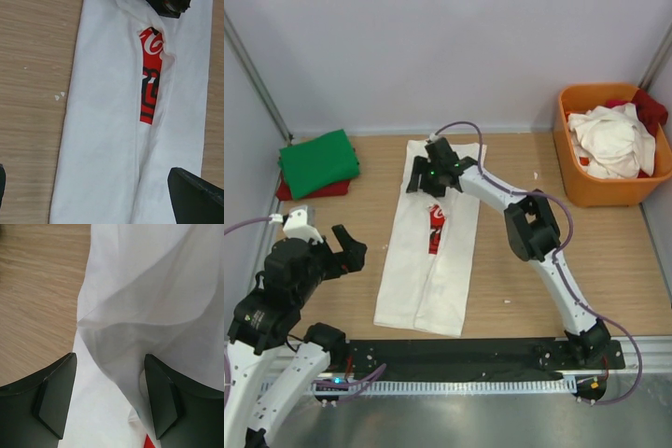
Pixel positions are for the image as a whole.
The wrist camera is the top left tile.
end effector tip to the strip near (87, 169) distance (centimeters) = 24
